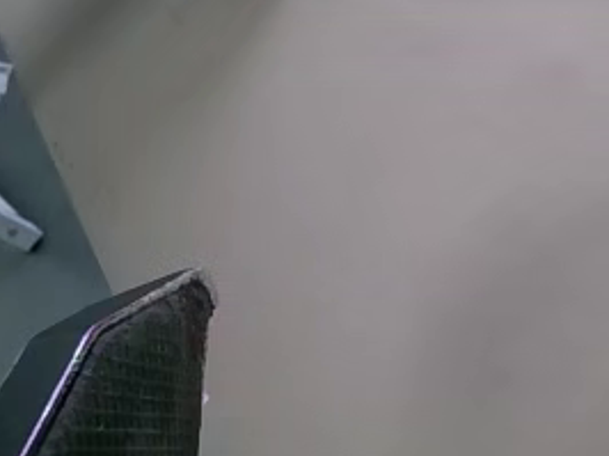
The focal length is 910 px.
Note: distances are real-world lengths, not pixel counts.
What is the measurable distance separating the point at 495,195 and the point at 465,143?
0.58 inches

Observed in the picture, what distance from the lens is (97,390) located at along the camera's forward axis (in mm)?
77

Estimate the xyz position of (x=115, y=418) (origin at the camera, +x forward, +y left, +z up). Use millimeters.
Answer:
(79, 16, -16)

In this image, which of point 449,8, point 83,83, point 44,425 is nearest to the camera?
point 44,425

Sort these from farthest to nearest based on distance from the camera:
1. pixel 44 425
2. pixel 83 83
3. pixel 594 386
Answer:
pixel 83 83, pixel 594 386, pixel 44 425

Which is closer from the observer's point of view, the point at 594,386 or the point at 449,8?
the point at 594,386

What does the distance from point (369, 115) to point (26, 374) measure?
134 mm

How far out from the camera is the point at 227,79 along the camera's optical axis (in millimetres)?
233

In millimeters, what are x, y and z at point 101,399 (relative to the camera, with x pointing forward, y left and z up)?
(77, 16, -14)

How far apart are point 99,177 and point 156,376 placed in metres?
0.171

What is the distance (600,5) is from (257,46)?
89 mm

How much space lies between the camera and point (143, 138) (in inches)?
9.65

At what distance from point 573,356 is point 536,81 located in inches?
2.37

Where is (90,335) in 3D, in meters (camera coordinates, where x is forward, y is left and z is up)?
(0.080, 0.018, -0.009)

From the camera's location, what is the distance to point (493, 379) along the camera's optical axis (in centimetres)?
15.9

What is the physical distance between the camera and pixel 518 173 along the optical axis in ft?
0.575

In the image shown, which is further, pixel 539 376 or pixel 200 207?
pixel 200 207

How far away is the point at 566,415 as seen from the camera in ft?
0.491

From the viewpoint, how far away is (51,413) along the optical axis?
0.072 meters

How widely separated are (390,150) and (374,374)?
0.050m

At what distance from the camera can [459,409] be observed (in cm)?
16.0

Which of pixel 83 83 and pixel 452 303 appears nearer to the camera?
pixel 452 303

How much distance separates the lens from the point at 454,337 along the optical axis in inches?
6.55
